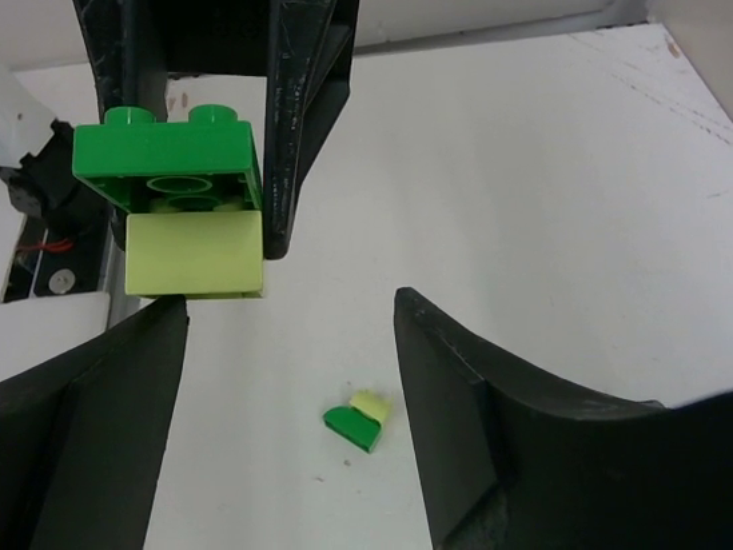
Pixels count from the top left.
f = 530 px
Where would the dark green lego at pixel <147, 163> land, top or bottom, once the image is given a quarter-turn clockwise?
=> top
If the image were flipped top to bottom before planning, on which side, left or right, would the dark green lego at pixel <147, 163> appear?
=> left
